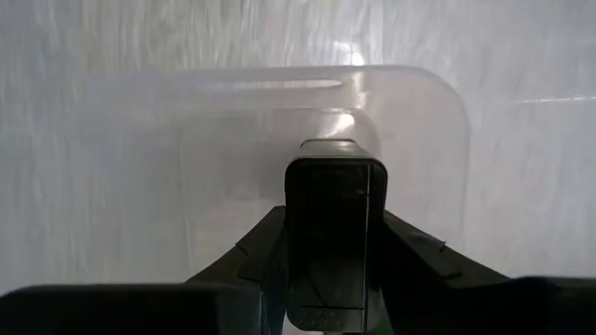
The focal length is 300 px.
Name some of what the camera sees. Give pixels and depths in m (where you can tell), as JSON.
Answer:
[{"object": "dark tin", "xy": [334, 232], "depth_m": 0.089}, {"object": "clear bin", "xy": [409, 121]}]

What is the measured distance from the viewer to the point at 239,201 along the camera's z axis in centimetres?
18.8

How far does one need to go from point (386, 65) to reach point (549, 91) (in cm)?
10.6

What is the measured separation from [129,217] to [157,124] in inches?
2.40

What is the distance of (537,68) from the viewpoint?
0.609 ft

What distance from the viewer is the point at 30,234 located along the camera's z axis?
185 mm

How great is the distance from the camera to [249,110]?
0.596 feet

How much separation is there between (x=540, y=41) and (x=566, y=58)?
0.066 ft

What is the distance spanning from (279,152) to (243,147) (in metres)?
0.022

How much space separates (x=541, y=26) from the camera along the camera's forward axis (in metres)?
0.183

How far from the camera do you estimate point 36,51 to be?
0.173 metres

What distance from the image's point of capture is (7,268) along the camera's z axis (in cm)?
18.7

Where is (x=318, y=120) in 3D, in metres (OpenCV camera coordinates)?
(0.011, -0.029, 0.184)

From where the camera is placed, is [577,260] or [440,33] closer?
[440,33]

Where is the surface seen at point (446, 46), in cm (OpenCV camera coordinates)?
(8.9, -7.4, 18.2)

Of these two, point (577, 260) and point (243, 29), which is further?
point (577, 260)

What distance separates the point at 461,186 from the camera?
193 mm

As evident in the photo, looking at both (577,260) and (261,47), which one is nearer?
(261,47)
